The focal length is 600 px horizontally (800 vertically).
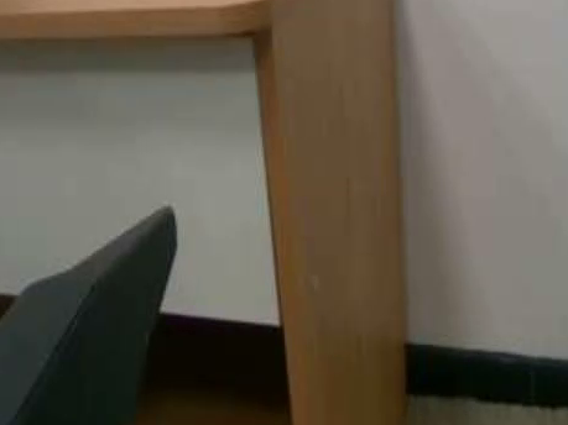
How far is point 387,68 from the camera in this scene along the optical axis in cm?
61.5

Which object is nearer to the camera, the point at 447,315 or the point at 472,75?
the point at 472,75

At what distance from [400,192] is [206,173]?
34.7 centimetres

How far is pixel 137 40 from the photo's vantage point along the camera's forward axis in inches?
14.66

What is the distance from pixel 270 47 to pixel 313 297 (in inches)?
5.56

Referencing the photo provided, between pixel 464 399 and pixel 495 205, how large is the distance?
203 millimetres

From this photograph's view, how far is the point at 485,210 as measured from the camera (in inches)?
26.27

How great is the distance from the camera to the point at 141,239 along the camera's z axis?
114mm

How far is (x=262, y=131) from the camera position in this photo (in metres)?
0.36

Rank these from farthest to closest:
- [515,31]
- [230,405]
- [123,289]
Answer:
[230,405] > [515,31] > [123,289]

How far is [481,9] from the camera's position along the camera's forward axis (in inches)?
23.57

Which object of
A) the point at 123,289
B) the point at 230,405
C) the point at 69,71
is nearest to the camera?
the point at 123,289

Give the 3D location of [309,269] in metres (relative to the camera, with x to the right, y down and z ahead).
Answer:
(0.018, 0.028, 0.411)

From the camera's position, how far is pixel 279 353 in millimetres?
752

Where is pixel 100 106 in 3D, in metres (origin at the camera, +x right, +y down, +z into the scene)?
(-0.114, -0.051, 0.398)

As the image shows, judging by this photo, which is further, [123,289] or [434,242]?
[434,242]

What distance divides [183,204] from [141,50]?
0.256 ft

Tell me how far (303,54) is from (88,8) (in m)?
0.13

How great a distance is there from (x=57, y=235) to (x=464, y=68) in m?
0.41

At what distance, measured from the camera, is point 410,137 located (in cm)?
67.3

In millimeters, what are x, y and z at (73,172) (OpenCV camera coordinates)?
(-138, -21, 424)

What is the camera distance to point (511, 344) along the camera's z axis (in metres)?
0.71

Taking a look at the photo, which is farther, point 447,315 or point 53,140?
point 447,315
